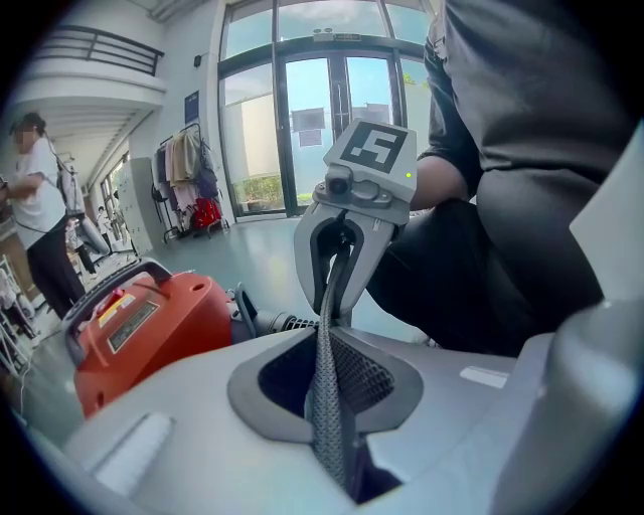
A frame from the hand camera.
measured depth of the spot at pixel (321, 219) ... 155 millimetres
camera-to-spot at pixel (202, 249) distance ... 1208 millimetres
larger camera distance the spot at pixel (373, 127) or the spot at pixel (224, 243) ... the spot at pixel (224, 243)
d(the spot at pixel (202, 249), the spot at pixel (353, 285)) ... 1571 millimetres
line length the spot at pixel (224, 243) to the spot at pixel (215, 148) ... 1232 millimetres
